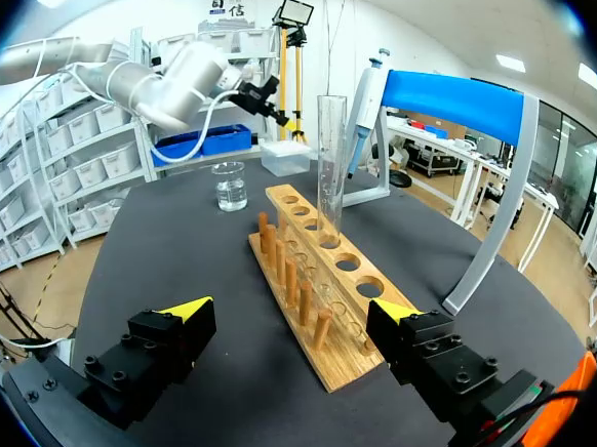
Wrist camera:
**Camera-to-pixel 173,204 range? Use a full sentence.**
Looking through the camera, pixel 173,204 is about 0.437 metres away.

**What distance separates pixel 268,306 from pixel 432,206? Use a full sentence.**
The straight-line distance between pixel 268,306 and pixel 432,206 is 2.387 metres.

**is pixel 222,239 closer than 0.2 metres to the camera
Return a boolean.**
false

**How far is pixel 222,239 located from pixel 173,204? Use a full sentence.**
The straight-line distance between pixel 222,239 and pixel 173,204 is 0.204 metres.

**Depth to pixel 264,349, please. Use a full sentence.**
Pixel 264,349 has a depth from the camera of 0.186 metres.

